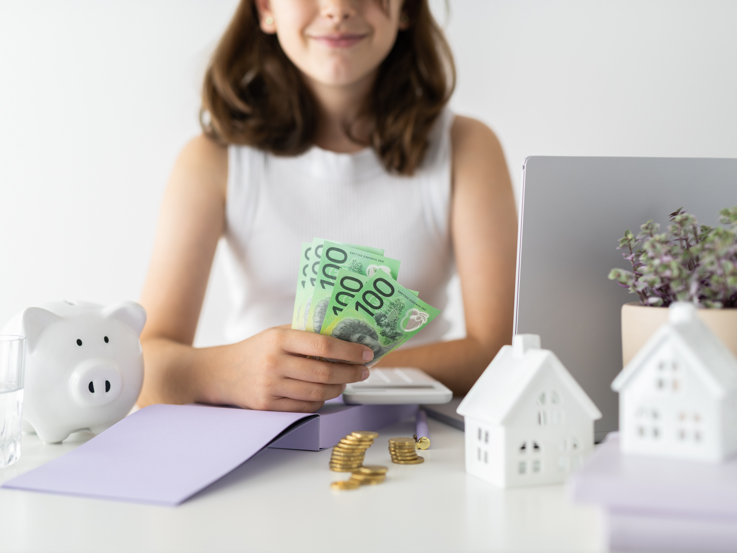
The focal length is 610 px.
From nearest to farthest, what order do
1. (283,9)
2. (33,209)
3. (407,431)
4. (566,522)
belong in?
(566,522), (407,431), (283,9), (33,209)

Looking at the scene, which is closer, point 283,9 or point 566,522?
point 566,522

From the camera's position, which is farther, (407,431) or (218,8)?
(218,8)

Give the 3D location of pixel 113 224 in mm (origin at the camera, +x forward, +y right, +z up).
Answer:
(2508, -1065, 218)

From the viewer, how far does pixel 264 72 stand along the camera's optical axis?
160 cm

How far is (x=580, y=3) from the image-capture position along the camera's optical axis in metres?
2.57

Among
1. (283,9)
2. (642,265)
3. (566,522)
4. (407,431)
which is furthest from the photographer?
(283,9)

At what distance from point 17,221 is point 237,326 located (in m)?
1.43

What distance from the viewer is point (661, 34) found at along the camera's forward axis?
258cm

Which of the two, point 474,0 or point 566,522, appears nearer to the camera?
point 566,522

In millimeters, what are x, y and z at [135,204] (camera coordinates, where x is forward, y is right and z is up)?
(2516, -973, 301)

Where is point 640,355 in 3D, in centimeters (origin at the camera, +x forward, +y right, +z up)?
(46, 21, -6)

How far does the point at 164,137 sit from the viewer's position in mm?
2541

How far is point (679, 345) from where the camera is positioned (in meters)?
0.45

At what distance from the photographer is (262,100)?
5.25ft

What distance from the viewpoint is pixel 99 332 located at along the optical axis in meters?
0.75

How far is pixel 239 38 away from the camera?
61.9 inches

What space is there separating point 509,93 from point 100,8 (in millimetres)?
1736

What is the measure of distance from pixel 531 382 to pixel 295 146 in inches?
45.5

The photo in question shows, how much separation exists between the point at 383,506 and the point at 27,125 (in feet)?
8.21

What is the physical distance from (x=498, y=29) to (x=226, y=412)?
2.33 m

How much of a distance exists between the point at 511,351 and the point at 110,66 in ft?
7.90

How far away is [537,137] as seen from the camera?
2.64 m
